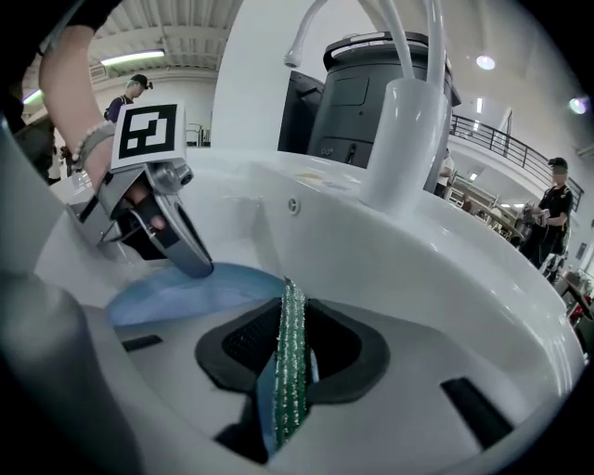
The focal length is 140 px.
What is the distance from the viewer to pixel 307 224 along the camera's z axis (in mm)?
163

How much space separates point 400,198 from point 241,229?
251mm

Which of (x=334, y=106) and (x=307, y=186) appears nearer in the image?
(x=307, y=186)

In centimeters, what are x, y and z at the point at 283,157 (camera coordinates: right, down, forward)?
(-3.9, -20.6, 35.5)

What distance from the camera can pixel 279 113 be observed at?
42.4 cm

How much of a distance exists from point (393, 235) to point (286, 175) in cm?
16.4

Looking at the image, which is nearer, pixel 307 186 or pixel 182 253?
pixel 182 253

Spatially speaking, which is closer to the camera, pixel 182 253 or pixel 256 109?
pixel 182 253

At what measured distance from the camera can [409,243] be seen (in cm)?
8.2

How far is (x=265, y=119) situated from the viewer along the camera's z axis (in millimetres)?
417

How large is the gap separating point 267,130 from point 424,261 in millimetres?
574

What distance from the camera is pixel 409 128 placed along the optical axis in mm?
72

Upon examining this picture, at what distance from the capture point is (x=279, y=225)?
212mm

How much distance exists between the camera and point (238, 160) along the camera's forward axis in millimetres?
345

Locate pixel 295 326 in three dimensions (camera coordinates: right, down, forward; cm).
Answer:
(-0.2, 6.7, 8.8)

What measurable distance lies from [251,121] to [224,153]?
7.22 inches

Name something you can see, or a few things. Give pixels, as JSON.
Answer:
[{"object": "scrubber", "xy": [290, 365]}, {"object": "plate", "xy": [186, 289]}]

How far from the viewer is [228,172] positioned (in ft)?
1.14
